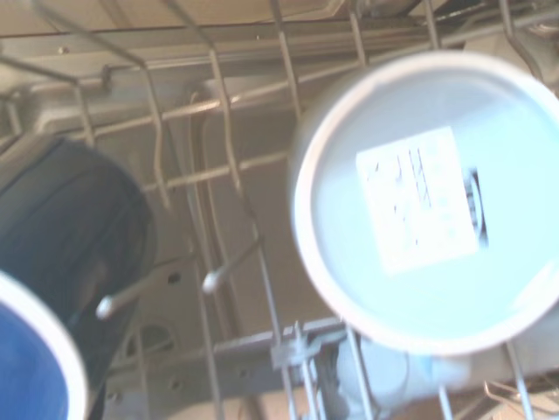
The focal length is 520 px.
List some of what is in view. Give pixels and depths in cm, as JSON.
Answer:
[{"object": "gray mug", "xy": [83, 206], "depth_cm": 19.4}]

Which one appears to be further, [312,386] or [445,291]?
[312,386]

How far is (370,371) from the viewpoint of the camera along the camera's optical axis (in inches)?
9.32

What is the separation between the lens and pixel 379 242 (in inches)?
5.84

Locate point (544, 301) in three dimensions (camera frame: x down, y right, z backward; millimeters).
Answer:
(23, 68, -140)

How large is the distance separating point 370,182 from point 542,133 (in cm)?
4.7

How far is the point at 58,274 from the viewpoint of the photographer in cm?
16.3

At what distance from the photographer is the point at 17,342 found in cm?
14.9

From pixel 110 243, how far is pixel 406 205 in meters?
0.111

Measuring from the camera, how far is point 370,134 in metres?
0.144

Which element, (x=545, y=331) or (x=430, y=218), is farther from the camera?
(x=545, y=331)

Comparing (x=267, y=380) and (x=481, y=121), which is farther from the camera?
(x=267, y=380)

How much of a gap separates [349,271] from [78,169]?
12.2 cm

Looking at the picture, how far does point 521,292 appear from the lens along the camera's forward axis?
5.72 inches

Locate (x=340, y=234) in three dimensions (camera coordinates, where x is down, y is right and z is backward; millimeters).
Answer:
(6, 15, -148)

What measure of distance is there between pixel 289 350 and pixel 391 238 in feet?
0.366

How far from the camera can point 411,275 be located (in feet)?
0.488

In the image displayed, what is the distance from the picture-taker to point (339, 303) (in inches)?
5.69
